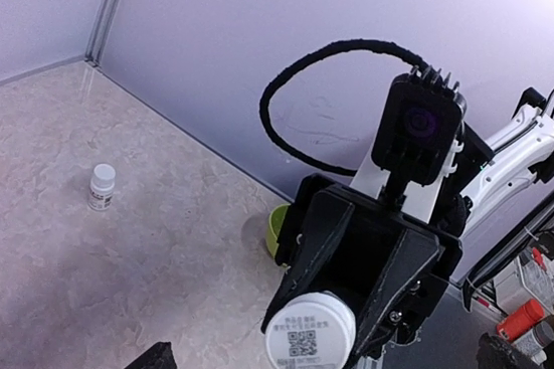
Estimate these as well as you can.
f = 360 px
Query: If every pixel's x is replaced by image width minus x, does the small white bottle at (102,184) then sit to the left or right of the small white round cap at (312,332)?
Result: right
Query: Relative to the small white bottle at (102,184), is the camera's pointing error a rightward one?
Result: yes
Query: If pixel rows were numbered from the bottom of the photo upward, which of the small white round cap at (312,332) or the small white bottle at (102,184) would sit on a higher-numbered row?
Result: the small white bottle
